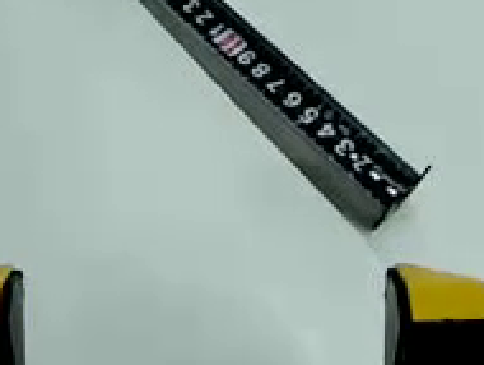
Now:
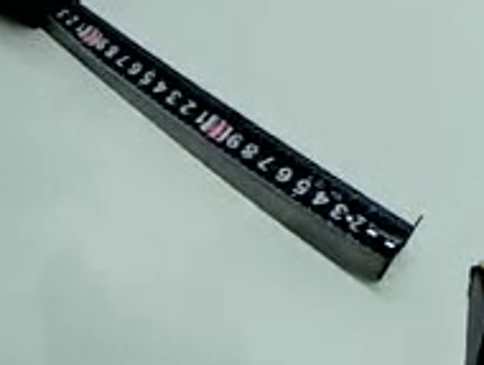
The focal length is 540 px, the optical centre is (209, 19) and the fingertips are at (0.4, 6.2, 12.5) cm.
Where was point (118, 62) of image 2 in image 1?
out of view
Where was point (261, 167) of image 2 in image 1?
[269, 88]
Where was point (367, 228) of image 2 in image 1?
[370, 170]
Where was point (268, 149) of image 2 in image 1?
[280, 70]
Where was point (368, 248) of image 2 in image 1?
[368, 192]
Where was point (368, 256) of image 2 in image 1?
[367, 201]
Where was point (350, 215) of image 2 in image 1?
[355, 153]
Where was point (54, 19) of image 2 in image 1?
out of view
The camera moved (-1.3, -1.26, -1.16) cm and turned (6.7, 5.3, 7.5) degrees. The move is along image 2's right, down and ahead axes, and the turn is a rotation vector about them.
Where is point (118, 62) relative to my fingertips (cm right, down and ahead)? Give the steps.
In image 1: out of view, so can't triangulate
Depth by eye ≈ 28.7 cm
Right of the camera = (x - centre x) · depth / focal length = (118 - 209) · 28.7 / 540 = -4.8 cm
Down from the camera = (y - centre y) · depth / focal length = (62 - 19) · 28.7 / 540 = 2.3 cm
From the fingertips = (right, down, depth) - fingertips = (-4.8, 2.3, 28.7) - (0.4, 6.2, 12.5) = (-5.2, -3.9, 16.2) cm
Between the fingers? no
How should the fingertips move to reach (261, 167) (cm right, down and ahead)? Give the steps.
In image 1: (269, 88)
Lens distortion: small
With the camera's turn undone = (269, 88) rotated by (-6.7, -5.3, -7.5) degrees = (232, 147)
Disparity in x = 232 - 261 = -29 px
Pixels from centre = 232 - 209 = 23 px
Depth = (focal length · move right - pixels from centre · move ahead) / disparity = (540 · (-1.3) - 23 · (-1.16)) / (-29) = (-702 - (-26.68)) / (-29) = -675.32 / (-29) = 23.3 cm
Right of the camera = (x - centre x) · depth / focal length = (261 - 209) · 23.3 / 540 = 2.2 cm
Down from the camera = (y - centre y) · depth / focal length = (167 - 19) · 23.3 / 540 = 6.4 cm
From the fingertips = (right, down, depth) - fingertips = (2.2, 6.4, 23.3) - (0.4, 6.2, 12.5) = (1.8, 0.2, 10.8) cm
Between the fingers? no
